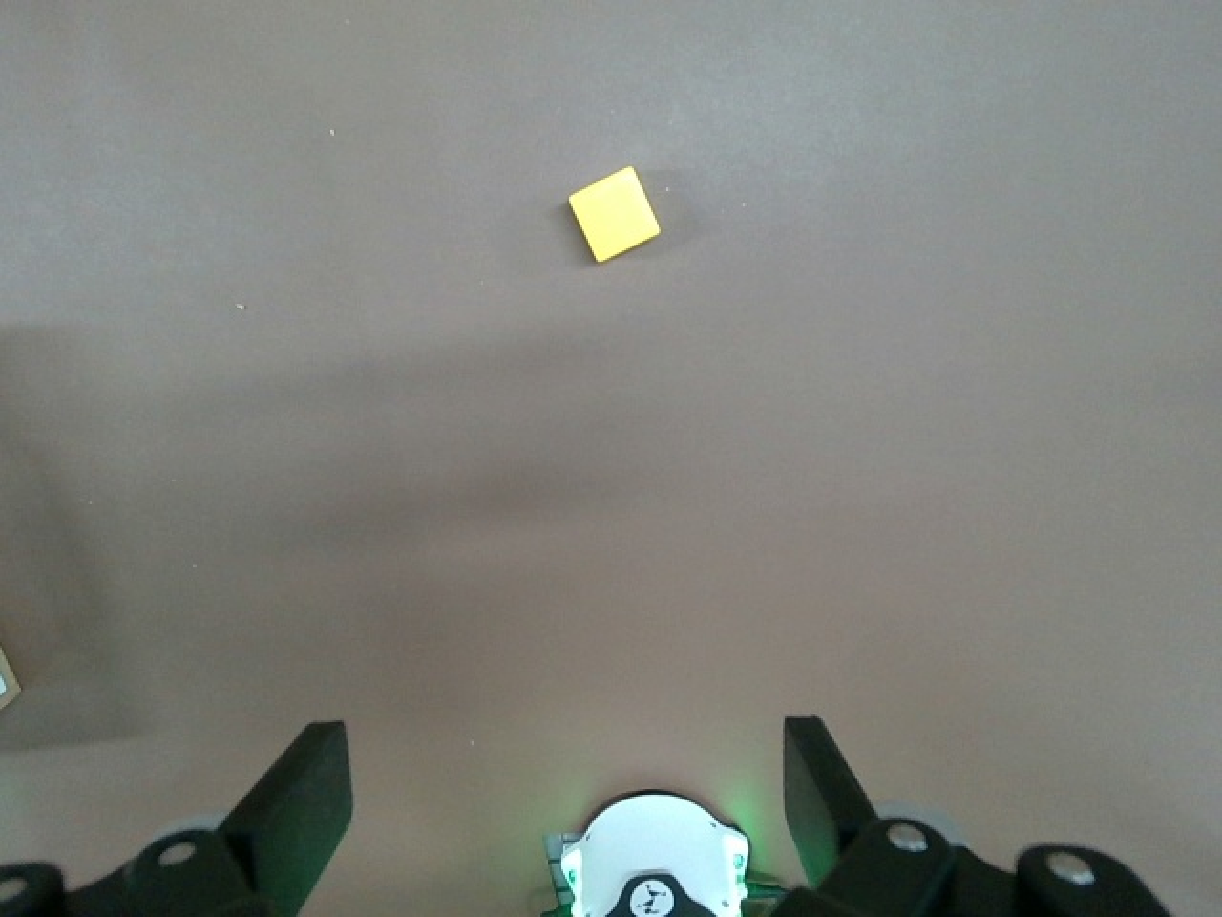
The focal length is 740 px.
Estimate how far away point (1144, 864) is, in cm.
74.8
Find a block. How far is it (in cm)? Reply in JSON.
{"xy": [617, 213], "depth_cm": 52.1}
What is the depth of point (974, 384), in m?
0.600
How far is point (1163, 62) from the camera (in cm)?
52.7
